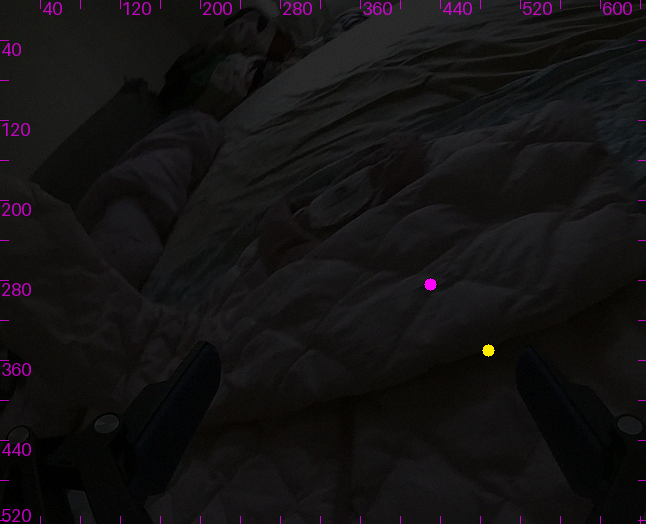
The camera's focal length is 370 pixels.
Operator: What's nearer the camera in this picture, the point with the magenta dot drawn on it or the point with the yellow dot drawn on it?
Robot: point with the yellow dot drawn on it
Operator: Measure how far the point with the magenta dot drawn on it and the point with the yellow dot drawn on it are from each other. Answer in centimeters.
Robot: 6.0
